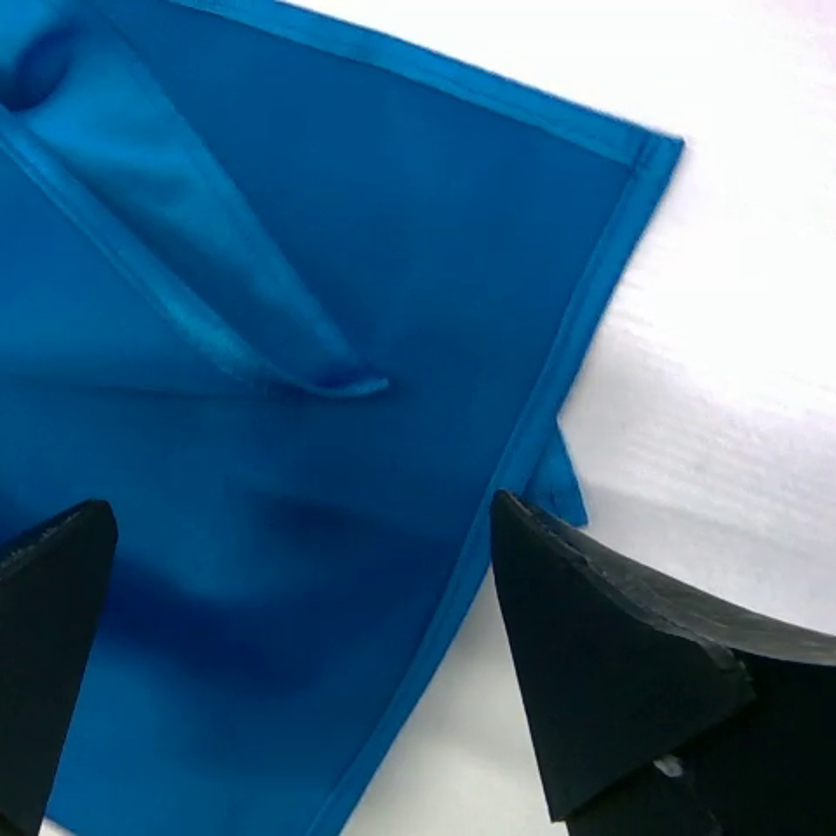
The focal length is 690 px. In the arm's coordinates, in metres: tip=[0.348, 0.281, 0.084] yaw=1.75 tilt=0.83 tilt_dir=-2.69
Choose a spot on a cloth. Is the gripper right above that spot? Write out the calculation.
Cloth: pixel (256, 274)
Spot straight below the gripper: (358, 474)
Gap right in the picture ≈ -0.027 m
Gap up in the picture ≈ 0.058 m
Picture right, in the arm's axes = (cos(yaw), sin(yaw)) = (cos(1.75), sin(1.75)) = (-0.178, 0.984)
Picture up, in the arm's axes = (-sin(yaw), cos(yaw)) = (-0.984, -0.178)
Move = gap right * picture right + gap up * picture up = -0.027 * (-0.178, 0.984) + 0.058 * (-0.984, -0.178) = (-0.052, -0.037) m
New position = tip + move = (0.348, 0.281) + (-0.052, -0.037) = (0.296, 0.244) m
Length of the move = sqrt((-0.052)^2 + (-0.037)^2) = 0.064 m
Lined up (within 0.02 m)? 0.064 >= 0.02, so no
